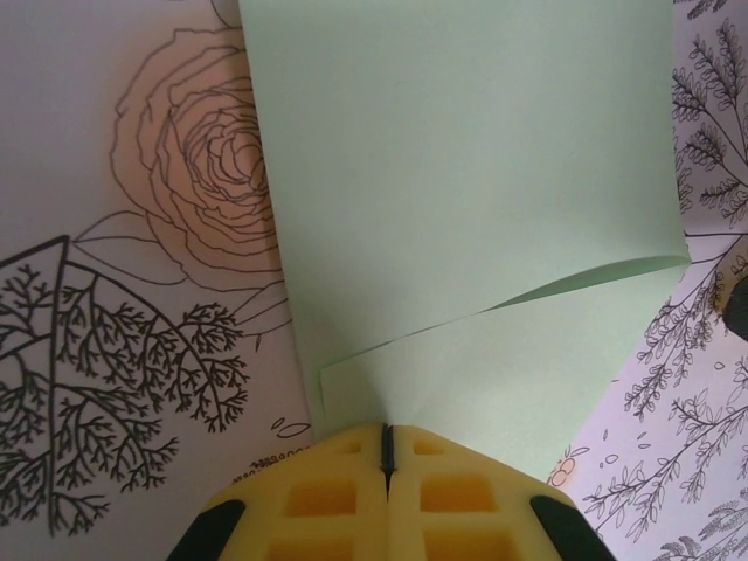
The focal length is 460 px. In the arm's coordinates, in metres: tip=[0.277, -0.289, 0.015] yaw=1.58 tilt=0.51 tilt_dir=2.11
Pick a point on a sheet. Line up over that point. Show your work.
Sheet: at (468, 199)
Where the gripper would land: (382, 443)
Error right in the image ≈ 0.018 m
Error up in the image ≈ 0.050 m
Image right, in the arm's axes = (cos(yaw), sin(yaw)) = (cos(1.58), sin(1.58)) = (-0.009, 1.000)
Image up, in the arm's axes = (-sin(yaw), cos(yaw)) = (-1.000, -0.009)
Move = error right * image right + error up * image up = 0.018 * (-0.009, 1.000) + 0.050 * (-1.000, -0.009) = (-0.050, 0.018) m
Target = tip + move = (0.277, -0.289) + (-0.050, 0.018) = (0.227, -0.271) m
Length of the move = sqrt((-0.050)^2 + 0.018^2) = 0.053 m
Lined up to begin with (within 0.02 m)? 0.053 >= 0.02, so no
